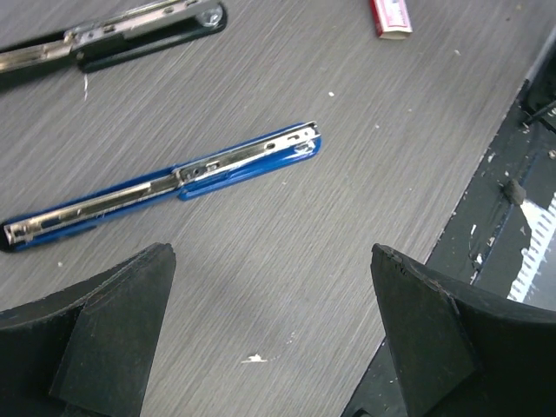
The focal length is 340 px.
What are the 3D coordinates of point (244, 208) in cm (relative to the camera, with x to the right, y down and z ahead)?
(-3.3, -0.2, 32.7)

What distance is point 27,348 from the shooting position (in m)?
0.061

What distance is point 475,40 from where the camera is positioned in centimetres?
42.9

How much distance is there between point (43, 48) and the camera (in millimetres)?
281

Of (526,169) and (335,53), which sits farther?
(526,169)

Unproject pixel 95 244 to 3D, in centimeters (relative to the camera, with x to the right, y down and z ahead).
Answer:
(-15.7, 2.9, 29.0)

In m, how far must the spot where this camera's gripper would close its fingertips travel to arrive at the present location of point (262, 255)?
0.177

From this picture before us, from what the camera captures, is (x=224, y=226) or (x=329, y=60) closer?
(x=224, y=226)

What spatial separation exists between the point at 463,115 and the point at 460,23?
125 mm

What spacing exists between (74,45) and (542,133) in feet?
1.749

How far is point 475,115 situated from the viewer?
0.411 metres

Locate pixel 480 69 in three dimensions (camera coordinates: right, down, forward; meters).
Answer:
(0.254, -0.178, 0.424)

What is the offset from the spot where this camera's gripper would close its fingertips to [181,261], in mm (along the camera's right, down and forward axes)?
(-84, 28, 156)

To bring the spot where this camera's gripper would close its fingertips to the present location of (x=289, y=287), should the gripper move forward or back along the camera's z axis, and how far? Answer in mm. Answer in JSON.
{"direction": "forward", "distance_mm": 176}

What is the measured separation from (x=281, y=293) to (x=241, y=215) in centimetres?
8.4

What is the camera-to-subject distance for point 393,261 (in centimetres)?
12.1

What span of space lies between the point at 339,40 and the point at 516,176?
270 millimetres

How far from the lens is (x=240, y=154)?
0.305 metres

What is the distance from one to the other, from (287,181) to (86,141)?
187mm

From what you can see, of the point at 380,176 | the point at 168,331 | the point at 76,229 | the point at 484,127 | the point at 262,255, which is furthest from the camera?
the point at 484,127

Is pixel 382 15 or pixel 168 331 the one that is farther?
pixel 382 15

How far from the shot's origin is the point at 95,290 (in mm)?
91

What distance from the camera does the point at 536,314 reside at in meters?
0.072

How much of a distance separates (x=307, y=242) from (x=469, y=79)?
29.5 cm

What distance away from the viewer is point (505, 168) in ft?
1.345

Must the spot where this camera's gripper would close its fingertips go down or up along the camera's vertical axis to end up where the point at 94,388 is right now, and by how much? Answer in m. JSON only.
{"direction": "down", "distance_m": 0.026}

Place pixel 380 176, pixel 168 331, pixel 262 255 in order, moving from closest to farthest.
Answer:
pixel 168 331
pixel 262 255
pixel 380 176
